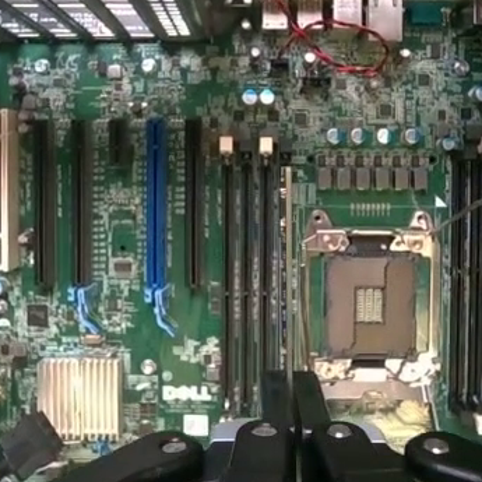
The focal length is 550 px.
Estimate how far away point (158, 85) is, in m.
0.301
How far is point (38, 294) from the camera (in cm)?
30.3
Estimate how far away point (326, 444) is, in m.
0.096
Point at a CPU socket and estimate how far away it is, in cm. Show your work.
Position in the image: (369, 303)
Endpoints: (370, 228), (370, 390)
Size in pixels = 390 − 228 = 162 px
Real size ≈ 8.7 cm
Distance = focal length × real size ÷ size in pixels = 550 × 8.7 ÷ 162 = 29.5 cm
